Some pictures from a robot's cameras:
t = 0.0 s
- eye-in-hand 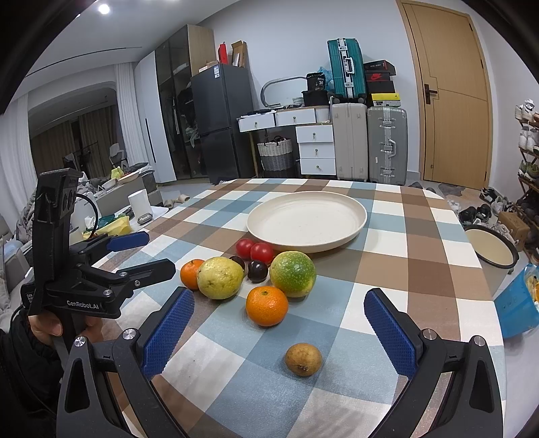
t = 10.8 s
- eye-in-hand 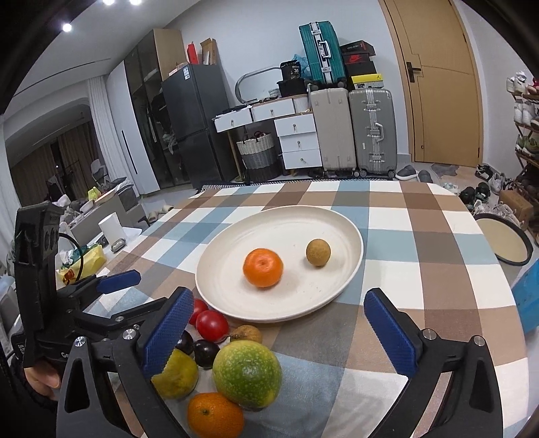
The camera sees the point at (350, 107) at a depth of 1329 mm.
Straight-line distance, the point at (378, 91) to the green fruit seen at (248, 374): 1708 mm.
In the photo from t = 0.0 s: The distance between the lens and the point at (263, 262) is 257 mm.
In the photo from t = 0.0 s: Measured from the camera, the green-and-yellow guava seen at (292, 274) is 194 mm away.
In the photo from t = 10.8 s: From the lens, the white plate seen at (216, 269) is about 255 mm away.
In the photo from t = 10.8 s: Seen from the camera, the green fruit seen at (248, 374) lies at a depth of 102 mm.
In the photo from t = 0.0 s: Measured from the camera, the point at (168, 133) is 2479 mm away.
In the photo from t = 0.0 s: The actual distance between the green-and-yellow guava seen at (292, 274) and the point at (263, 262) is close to 71 mm.
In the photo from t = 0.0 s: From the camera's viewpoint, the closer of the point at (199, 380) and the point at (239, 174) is the point at (199, 380).
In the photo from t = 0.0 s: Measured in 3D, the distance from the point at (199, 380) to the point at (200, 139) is 2601 mm.
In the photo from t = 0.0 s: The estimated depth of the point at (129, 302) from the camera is 229 mm.
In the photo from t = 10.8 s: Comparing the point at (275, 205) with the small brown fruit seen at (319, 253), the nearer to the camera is the small brown fruit seen at (319, 253).
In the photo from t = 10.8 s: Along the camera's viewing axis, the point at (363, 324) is 158 mm out.
